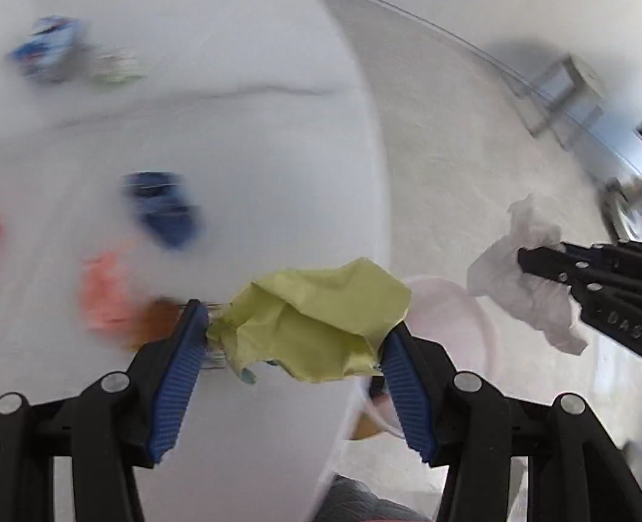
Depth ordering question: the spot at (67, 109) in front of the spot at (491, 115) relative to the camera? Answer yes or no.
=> yes
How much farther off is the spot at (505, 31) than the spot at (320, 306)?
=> About 143.3 cm.
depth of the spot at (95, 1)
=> The depth is 28.6 cm.
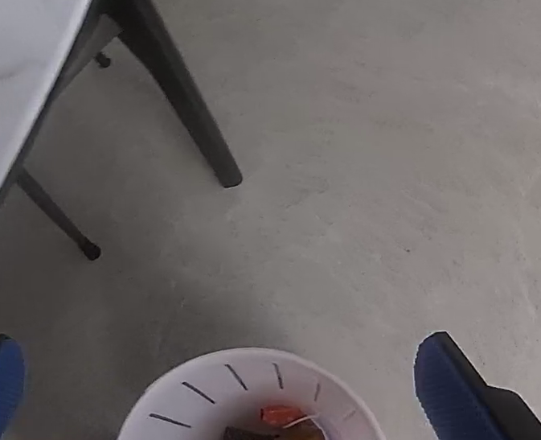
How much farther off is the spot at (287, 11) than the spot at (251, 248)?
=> About 30.1 cm.
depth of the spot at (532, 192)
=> The depth is 102.0 cm.
